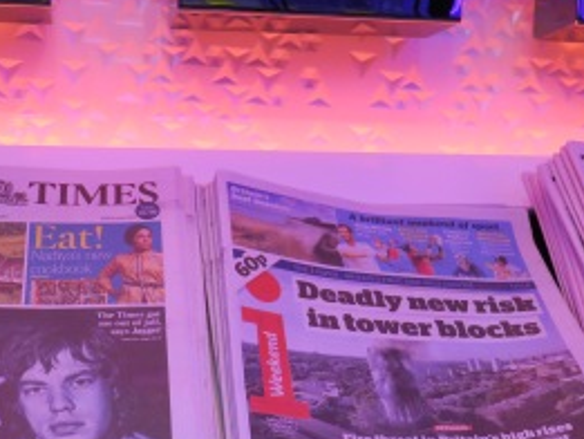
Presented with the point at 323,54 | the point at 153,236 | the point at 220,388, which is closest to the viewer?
the point at 220,388

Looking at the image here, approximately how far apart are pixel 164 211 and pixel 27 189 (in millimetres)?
111

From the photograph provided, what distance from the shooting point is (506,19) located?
133 centimetres

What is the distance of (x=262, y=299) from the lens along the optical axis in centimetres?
72

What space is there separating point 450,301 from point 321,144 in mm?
542

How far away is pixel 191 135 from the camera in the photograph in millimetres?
1256

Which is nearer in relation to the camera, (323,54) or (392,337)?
(392,337)

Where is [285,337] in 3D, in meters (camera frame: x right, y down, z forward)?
(0.00, 0.08, 0.69)

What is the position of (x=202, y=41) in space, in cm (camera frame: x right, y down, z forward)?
(-11, -21, 125)

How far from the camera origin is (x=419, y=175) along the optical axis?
90 cm

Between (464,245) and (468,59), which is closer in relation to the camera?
(464,245)

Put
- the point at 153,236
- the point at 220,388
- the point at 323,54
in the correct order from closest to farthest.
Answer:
the point at 220,388 → the point at 153,236 → the point at 323,54

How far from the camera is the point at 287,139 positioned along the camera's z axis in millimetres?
1281

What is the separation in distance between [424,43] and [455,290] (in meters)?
0.59

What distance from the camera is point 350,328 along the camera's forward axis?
723 millimetres

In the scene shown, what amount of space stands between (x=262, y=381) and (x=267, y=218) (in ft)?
0.59

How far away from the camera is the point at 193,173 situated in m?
0.87

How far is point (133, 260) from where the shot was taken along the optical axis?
2.42 ft

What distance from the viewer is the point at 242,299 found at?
0.71 metres

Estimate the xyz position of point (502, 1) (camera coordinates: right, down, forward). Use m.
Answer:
(0.25, -0.26, 1.33)

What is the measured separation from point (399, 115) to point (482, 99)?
0.10m

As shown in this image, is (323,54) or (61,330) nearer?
(61,330)

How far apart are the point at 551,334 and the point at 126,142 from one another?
0.64 meters
